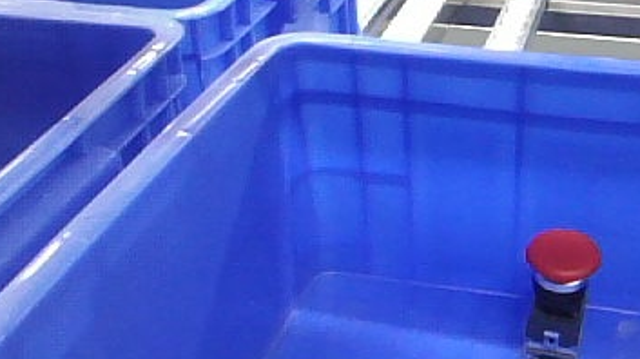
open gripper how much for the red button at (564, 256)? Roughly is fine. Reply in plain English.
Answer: Close to 4 centimetres.
